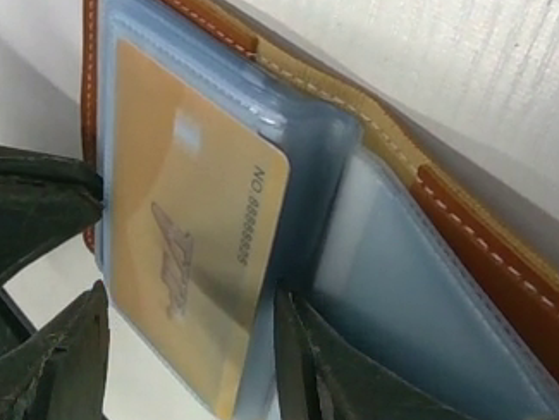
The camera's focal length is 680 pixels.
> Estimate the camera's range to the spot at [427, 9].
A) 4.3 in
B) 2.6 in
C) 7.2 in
A
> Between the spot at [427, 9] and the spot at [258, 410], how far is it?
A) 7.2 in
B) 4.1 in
B
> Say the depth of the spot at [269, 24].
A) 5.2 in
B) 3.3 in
A
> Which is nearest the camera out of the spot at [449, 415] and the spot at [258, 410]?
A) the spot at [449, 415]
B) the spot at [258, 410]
A
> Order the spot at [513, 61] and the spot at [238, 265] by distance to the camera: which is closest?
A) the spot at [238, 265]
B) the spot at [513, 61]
B
